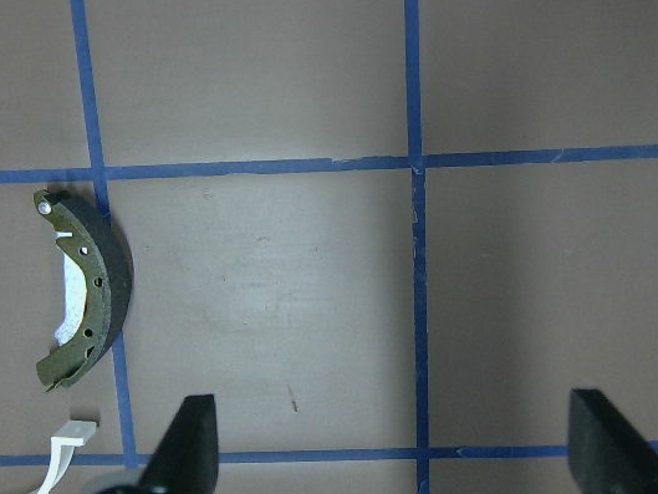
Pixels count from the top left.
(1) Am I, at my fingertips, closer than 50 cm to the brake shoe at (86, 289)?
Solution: yes
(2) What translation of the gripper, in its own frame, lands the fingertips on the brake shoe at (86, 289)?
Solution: left by 20.7 cm, then down by 4.1 cm, then forward by 26.6 cm
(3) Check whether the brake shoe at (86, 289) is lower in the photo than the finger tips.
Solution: no
